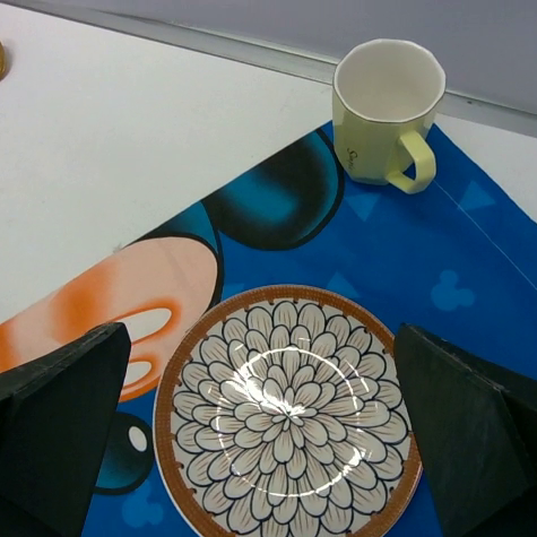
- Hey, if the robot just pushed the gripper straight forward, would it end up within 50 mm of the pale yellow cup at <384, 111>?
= no
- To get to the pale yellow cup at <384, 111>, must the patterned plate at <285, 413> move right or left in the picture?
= right
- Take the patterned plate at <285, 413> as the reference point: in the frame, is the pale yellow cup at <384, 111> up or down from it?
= up
